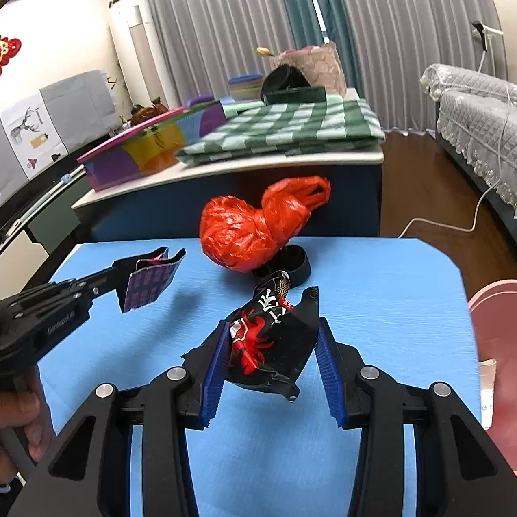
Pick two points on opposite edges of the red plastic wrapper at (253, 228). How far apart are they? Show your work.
Physical span ≈ 10.7 cm
Endpoints: (201, 243), (310, 213)
Span in pixels = √((310 − 201)² + (243 − 213)²) = 113 px
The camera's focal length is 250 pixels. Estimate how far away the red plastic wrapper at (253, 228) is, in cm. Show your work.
Distance = focal length × physical span / span in pixels = 250 × 10.7 / 113 = 23.7 cm
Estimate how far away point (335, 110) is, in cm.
35.1
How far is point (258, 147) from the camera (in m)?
0.265
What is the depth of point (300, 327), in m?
0.108
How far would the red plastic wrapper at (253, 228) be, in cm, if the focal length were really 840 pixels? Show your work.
Distance = focal length × physical span / span in pixels = 840 × 10.7 / 113 = 79.5 cm
